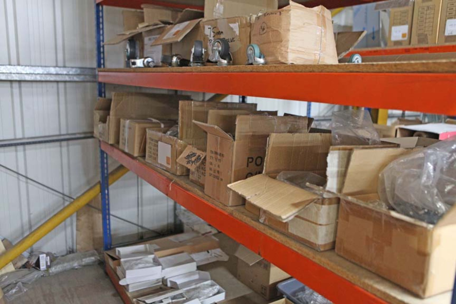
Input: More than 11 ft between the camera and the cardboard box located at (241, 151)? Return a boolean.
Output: False
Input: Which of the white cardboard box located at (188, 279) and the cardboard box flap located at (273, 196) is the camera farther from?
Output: The white cardboard box.
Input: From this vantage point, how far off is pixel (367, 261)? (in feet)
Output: Roughly 5.3 ft.
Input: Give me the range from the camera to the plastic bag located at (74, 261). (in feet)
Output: Roughly 11.3 ft.
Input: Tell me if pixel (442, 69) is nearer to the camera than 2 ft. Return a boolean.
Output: False
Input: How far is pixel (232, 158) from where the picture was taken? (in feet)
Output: Roughly 6.4 ft.
